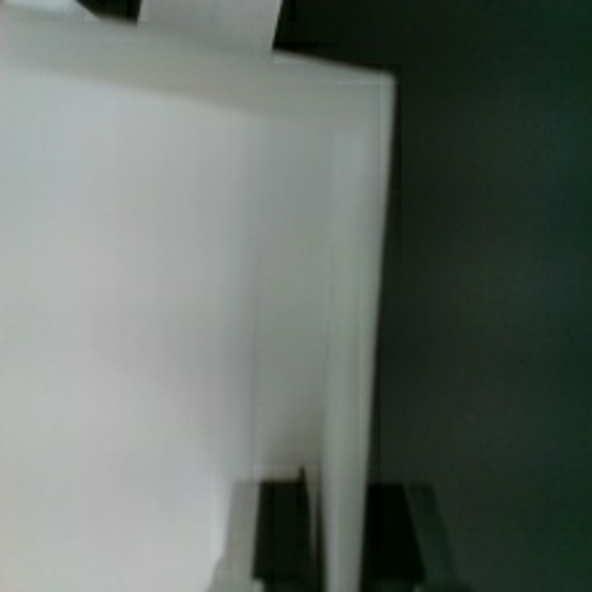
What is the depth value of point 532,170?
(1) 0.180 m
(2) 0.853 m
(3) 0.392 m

1

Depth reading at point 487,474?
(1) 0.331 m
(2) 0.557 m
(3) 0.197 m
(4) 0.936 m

3

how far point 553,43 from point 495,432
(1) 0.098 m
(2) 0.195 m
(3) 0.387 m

1

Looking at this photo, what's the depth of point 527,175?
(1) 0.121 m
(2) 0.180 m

2

